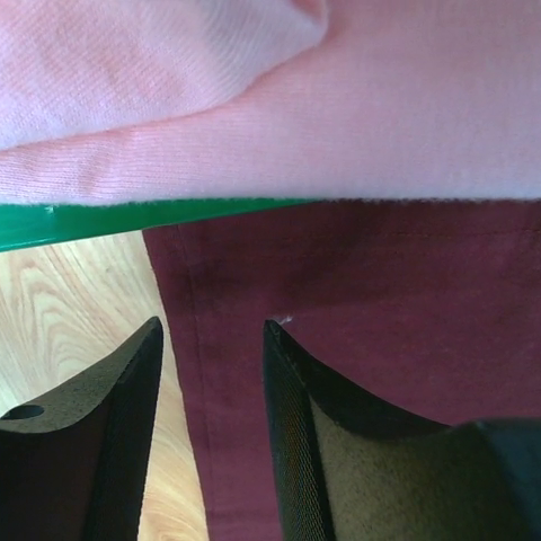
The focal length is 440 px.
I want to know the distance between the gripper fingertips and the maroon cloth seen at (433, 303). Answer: 7.8 cm
